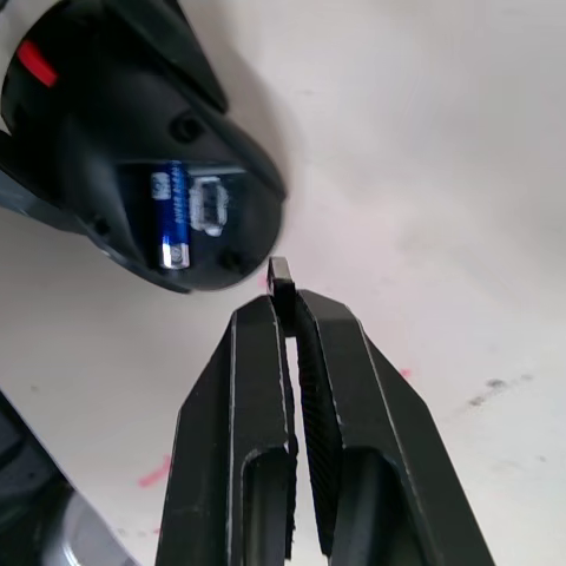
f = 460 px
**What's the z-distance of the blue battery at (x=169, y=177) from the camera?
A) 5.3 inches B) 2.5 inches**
A)

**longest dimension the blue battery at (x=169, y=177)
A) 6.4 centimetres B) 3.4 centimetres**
B)

